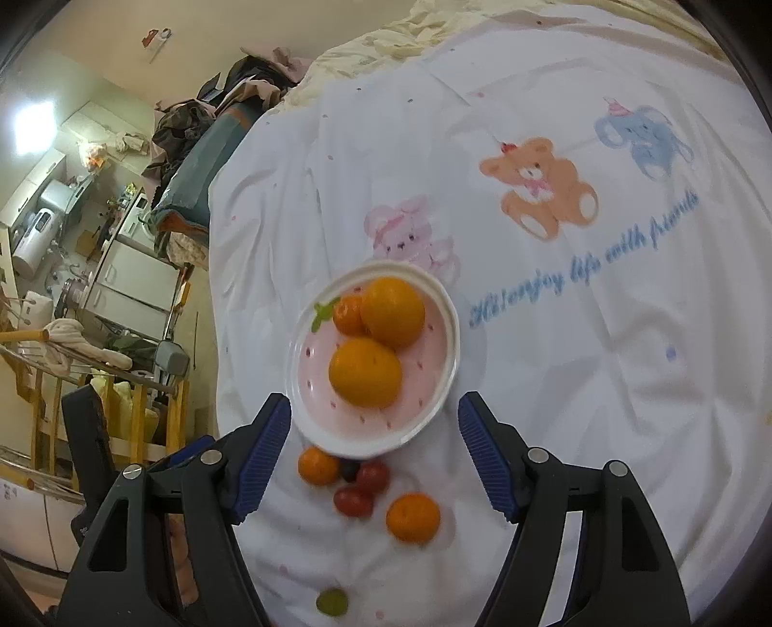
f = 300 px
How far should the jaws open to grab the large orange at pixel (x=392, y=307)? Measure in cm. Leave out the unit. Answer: 6.0
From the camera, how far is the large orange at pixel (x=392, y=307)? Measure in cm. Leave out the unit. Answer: 25.0
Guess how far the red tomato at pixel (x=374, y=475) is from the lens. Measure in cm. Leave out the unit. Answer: 23.4
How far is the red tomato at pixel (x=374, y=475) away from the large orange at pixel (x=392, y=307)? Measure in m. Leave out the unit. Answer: 0.147
